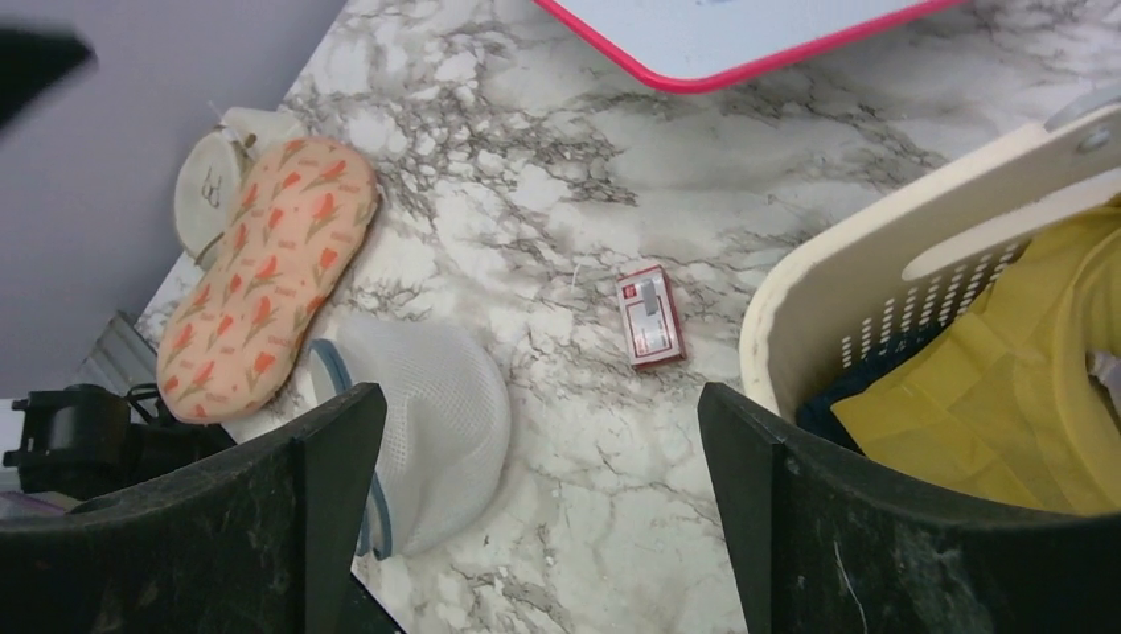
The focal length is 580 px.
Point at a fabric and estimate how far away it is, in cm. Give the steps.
Pixel: (302, 217)
Opposite edges: (189, 422), (339, 144)
Span in pixels = sqrt((339 - 189)^2 + (422 - 144)^2) = 316 px
Actual span ≈ 31.3 cm
Depth = focal length * actual span / span in pixels = 580 * 31.3 / 316 = 57.4 cm
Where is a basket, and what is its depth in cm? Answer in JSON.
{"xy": [892, 271], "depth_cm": 22.4}
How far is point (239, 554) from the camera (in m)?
0.08
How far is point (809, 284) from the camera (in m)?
0.20
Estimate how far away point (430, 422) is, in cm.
38.3
